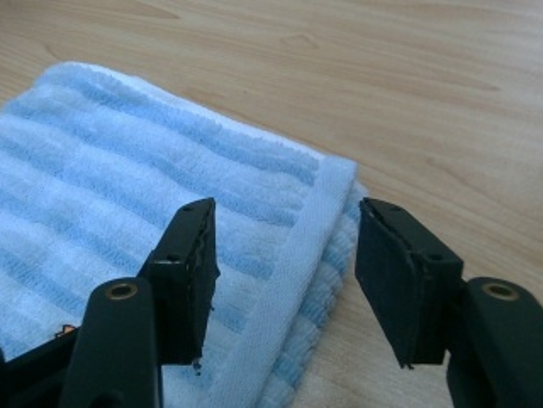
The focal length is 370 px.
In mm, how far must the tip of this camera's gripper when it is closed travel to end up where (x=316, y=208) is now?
15

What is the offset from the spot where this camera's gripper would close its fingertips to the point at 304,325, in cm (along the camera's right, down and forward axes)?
(0.5, 3.0, -0.1)

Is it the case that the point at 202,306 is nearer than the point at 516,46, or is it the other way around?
the point at 202,306

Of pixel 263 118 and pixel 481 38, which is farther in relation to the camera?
pixel 481 38

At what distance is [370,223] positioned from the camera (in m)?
0.090

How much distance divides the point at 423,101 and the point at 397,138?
2.8cm

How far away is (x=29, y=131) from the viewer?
0.459 ft

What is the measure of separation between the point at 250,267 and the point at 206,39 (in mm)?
141

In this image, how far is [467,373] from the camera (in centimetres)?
6.5

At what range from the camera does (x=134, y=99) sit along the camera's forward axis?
0.148 metres

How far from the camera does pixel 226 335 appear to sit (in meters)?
0.107

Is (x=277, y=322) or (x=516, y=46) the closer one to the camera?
(x=277, y=322)

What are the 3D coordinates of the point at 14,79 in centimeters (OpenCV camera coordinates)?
(-13.3, -6.5, 18.4)

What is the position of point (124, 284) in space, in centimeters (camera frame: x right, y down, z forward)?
(-2.7, 1.5, 6.7)

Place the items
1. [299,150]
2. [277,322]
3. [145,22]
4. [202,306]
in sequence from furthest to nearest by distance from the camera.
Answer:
[145,22] → [299,150] → [277,322] → [202,306]

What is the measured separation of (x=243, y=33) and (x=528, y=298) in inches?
7.40

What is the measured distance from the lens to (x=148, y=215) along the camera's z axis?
0.414 ft

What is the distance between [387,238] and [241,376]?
0.182 ft

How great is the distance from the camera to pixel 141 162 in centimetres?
13.6

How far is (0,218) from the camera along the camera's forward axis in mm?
122

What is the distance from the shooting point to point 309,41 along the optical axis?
200mm

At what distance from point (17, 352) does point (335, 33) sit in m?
0.201

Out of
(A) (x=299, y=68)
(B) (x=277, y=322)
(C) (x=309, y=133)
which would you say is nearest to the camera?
(B) (x=277, y=322)

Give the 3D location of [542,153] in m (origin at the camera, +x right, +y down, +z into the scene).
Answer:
(0.115, -0.021, 0.160)

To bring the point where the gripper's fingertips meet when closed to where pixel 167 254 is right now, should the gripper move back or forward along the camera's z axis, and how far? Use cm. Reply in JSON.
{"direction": "back", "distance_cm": 4.3}

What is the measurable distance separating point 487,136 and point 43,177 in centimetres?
18.3

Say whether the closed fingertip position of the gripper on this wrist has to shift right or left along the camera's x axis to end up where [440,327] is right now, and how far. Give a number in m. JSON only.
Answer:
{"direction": "right", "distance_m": 0.028}
